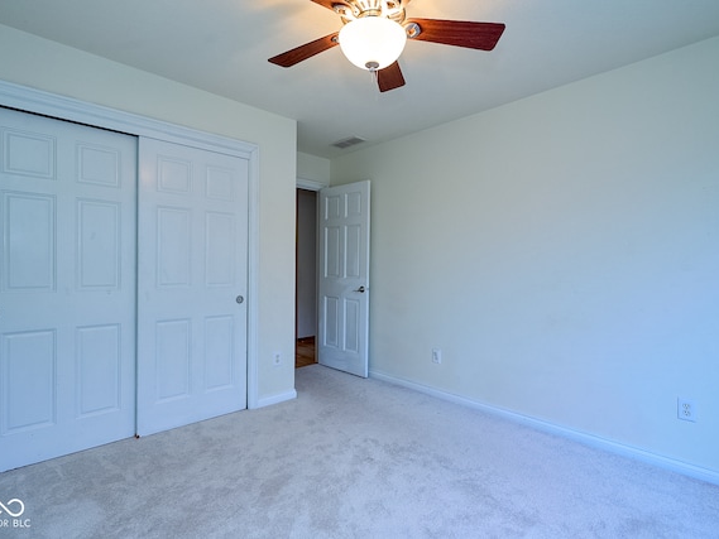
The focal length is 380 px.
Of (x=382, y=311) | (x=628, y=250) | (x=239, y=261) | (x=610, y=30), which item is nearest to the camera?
(x=610, y=30)

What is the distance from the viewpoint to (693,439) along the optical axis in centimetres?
212

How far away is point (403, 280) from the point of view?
3740 millimetres

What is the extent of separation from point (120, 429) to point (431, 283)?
2.63 meters

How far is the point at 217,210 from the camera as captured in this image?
9.65 feet

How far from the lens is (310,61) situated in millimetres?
2335

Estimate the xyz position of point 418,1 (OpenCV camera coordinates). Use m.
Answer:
(0.28, -1.27, 1.78)

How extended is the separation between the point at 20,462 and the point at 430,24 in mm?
3143

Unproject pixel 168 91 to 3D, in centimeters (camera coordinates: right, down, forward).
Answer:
(-134, -126, 268)

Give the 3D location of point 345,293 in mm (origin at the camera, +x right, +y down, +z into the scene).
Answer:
(-150, 268, 4189)

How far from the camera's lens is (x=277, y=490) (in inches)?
78.8

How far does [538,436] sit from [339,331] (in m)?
2.27

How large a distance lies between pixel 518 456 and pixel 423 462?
626 millimetres

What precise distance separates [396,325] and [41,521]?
9.24 ft

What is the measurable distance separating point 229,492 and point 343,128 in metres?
2.93

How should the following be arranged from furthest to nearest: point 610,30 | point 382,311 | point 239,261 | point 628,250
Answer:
point 382,311 → point 239,261 → point 628,250 → point 610,30

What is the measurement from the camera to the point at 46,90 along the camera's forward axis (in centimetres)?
223

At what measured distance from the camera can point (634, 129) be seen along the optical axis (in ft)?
7.57

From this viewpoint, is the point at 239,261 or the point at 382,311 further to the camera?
the point at 382,311

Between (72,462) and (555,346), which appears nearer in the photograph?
(72,462)

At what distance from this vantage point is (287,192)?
3.32 metres

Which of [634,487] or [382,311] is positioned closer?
[634,487]

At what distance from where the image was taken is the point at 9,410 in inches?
85.9
